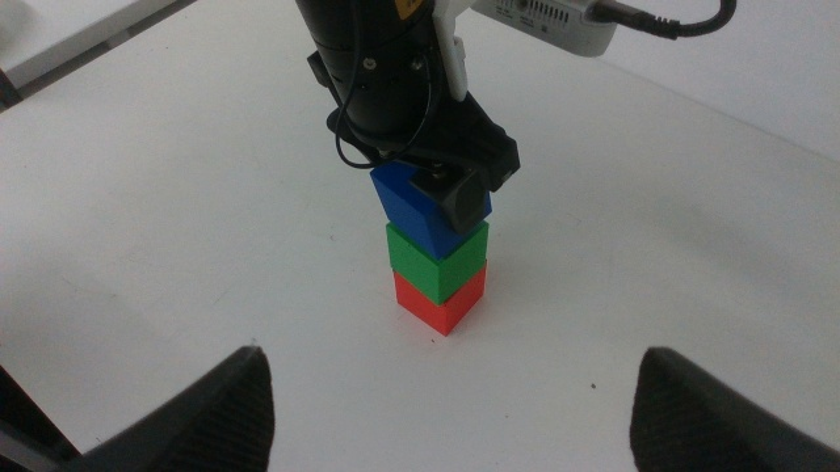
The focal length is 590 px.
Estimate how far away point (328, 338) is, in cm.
45.5
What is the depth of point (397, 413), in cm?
41.9
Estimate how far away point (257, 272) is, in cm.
49.3
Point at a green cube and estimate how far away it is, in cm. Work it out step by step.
Location: (436, 275)
Edge pixels: (392, 264), (484, 263)
Size in the image = √((484 − 392)² + (264 − 263)²) = 92 px
Real size ≈ 6.6 cm
Depth = focal length × real size ÷ size in the image = 590 × 6.6 ÷ 92 = 42.3 cm
